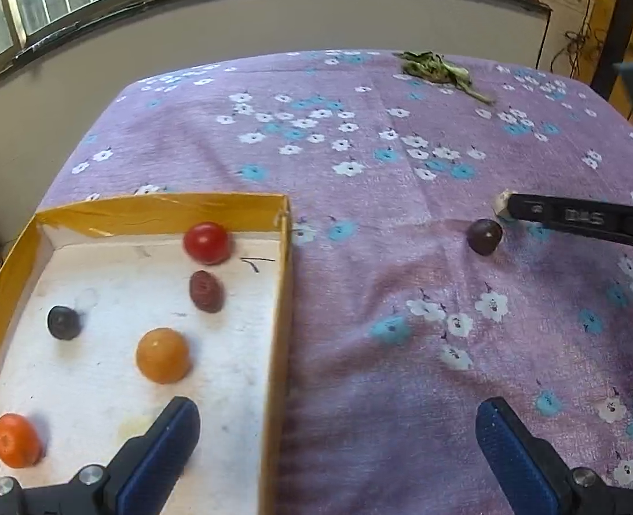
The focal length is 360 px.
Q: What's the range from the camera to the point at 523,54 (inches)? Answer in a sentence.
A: The point at 523,54 sits about 41.8 in away.
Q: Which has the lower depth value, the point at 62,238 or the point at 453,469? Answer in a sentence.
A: The point at 453,469 is nearer.
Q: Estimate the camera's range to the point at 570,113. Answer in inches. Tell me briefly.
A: Around 16.7 in.
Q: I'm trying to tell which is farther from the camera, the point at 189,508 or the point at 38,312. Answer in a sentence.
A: It would be the point at 38,312.
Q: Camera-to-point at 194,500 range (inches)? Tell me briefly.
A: Looks like 5.7 in.
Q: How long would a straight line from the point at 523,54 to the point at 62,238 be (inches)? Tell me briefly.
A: About 60.0 in, straight-line.
